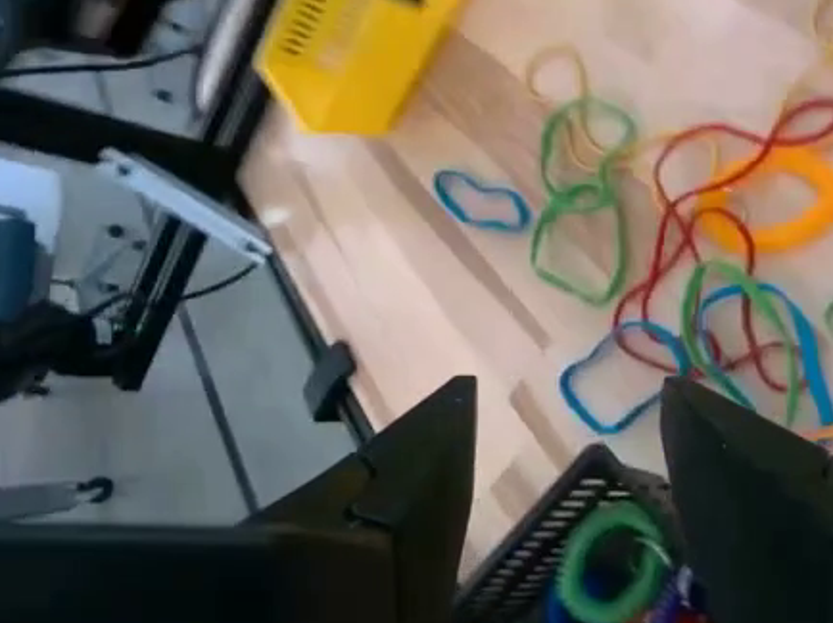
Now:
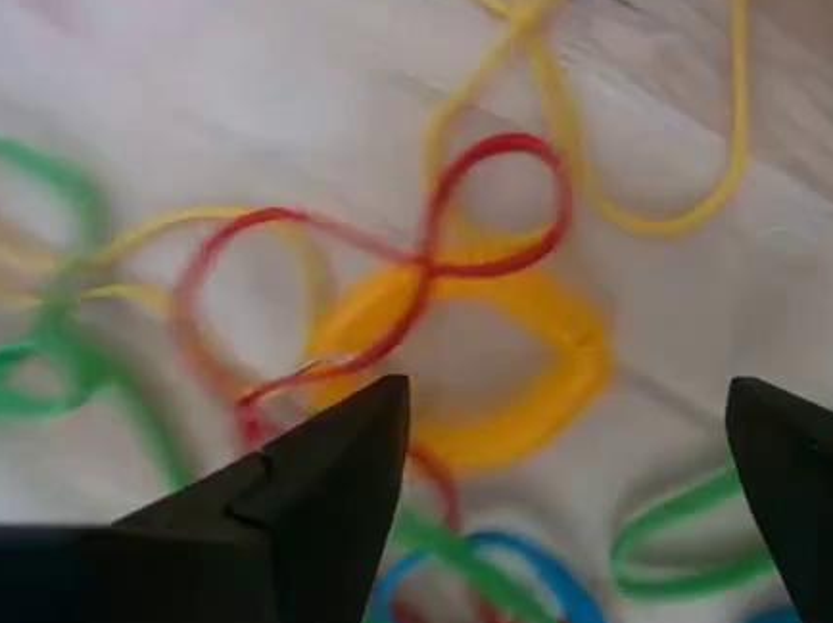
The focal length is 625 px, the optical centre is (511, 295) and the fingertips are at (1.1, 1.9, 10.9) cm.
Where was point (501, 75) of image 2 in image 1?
[822, 74]
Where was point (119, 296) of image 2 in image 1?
[628, 168]
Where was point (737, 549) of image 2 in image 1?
out of view
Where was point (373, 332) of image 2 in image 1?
[735, 175]
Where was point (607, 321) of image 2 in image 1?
out of view
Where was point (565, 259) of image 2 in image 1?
out of view
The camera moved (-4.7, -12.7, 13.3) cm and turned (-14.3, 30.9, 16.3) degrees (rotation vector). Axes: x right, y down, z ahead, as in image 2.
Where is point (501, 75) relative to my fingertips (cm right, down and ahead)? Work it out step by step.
Match in image 1: (822, 74)
Lens distortion: small
Without the rotation = (822, 74) rotated by (14.3, -30.9, -16.3) degrees = (382, -132)
Parallax in y = -132 − 75 = -207 px
Pixels from centre = -132 − 295 = -427 px
Depth = (focal length × move down − pixels from centre × move ahead) ÷ parallax = (625 × (-12.7) − (-427) × 13.3) ÷ (-207) = (-7937.5 − (-5679.1)) ÷ (-207) = -2258.4 ÷ (-207) = 10.9 cm
Right of the camera = (x − centre x) × depth ÷ focal length = (501 − 511) × 10.9 ÷ 625 = -0.2 cm
Down from the camera = (y − centre y) × depth ÷ focal length = (75 − 295) × 10.9 ÷ 625 = -3.8 cm
From the fingertips = (right, down, depth) − fingertips = (-0.2, -3.8, 10.9) − (1.1, 1.9, 10.9) = (-1.3, -5.7, 0.0) cm
Between the fingers? no
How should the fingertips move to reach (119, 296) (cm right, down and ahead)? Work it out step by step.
Match in image 1: (628, 168)
Lens distortion: small
Without the rotation = (628, 168) rotated by (14.3, -30.9, -16.3) degrees = (202, -4)
Parallax in y = -4 − 296 = -300 px
Pixels from centre = -4 − 295 = -299 px
Depth = (focal length × move down − pixels from centre × move ahead) ÷ parallax = (625 × (-12.7) − (-299) × 13.3) ÷ (-300) = (-7937.5 − (-3976.7)) ÷ (-300) = -3960.8 ÷ (-300) = 13.2 cm
Right of the camera = (x − centre x) × depth ÷ focal length = (119 − 511) × 13.2 ÷ 625 = -8.3 cm
Down from the camera = (y − centre y) × depth ÷ focal length = (296 − 295) × 13.2 ÷ 625 = 0.0 cm
From the fingertips = (right, down, depth) − fingertips = (-8.3, 0.0, 13.2) − (1.1, 1.9, 10.9) = (-9.4, -1.9, 2.3) cm
Between the fingers? no
